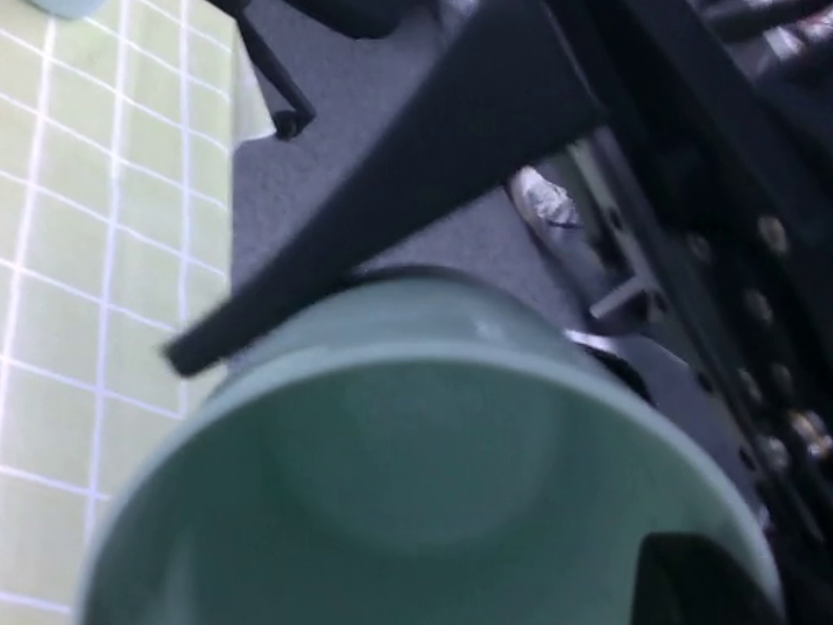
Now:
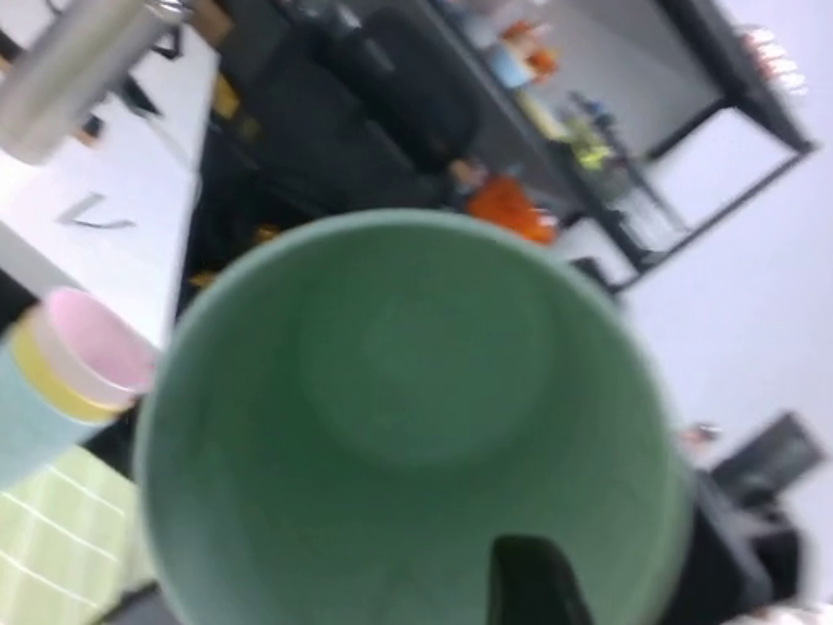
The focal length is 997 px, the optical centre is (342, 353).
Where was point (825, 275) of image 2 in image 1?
out of view
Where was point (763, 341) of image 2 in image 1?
out of view
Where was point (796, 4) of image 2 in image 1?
out of view
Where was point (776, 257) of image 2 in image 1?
out of view
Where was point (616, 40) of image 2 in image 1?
out of view
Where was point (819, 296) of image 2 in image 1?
out of view
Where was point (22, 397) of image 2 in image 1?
out of view
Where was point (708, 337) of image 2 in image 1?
out of view
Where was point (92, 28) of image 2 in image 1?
out of view
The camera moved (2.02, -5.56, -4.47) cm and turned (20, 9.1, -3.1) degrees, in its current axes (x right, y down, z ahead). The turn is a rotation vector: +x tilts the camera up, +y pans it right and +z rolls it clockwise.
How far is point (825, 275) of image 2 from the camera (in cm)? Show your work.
In image 1: out of view, so can't triangulate
Depth by eye ≈ 240.6 cm
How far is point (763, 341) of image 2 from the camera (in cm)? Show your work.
In image 1: out of view, so can't triangulate
Depth by eye ≈ 246.2 cm
